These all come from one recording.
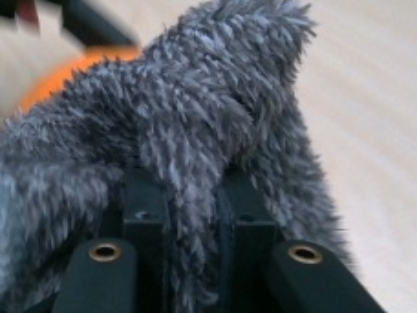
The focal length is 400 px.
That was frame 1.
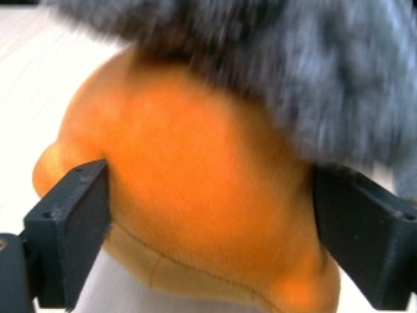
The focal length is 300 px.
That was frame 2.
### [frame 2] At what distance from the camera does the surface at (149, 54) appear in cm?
8.5cm

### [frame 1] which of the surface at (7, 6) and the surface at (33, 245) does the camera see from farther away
The surface at (7, 6)

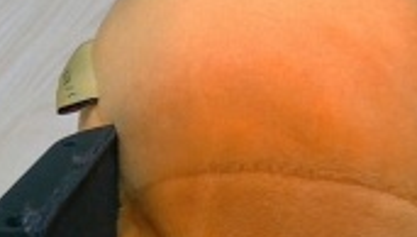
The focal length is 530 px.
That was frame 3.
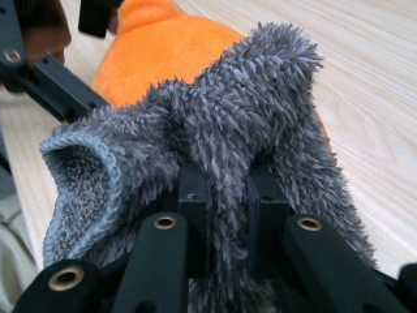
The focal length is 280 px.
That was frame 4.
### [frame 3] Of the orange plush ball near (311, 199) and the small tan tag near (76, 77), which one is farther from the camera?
The small tan tag

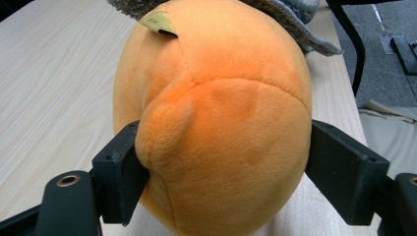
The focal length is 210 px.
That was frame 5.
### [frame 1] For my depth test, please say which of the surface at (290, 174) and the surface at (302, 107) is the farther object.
The surface at (302, 107)

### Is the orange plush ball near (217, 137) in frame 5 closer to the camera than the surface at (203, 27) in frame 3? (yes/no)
Yes

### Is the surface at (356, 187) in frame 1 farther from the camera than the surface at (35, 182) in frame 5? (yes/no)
Yes

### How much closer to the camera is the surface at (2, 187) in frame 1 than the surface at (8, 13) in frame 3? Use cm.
20.0cm

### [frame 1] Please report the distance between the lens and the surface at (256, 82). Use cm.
9.1cm

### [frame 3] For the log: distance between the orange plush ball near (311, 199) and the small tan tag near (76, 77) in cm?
5.2cm

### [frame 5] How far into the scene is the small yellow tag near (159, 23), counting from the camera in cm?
7.2cm

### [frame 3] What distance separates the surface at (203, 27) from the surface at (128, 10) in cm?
1.6cm

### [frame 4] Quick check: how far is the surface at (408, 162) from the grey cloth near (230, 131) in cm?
17.1cm

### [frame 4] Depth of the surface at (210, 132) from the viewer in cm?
8.3cm

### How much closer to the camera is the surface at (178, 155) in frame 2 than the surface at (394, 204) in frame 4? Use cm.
9.6cm

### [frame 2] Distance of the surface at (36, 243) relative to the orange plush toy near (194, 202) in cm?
4.0cm

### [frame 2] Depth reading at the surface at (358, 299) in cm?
15.6cm

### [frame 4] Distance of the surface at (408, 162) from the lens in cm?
19.6cm

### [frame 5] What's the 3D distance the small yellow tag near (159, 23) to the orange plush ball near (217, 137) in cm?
4.3cm

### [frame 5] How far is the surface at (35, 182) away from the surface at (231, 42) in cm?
20.2cm

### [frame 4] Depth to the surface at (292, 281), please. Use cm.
6.5cm

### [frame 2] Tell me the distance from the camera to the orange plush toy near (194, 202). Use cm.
8.3cm

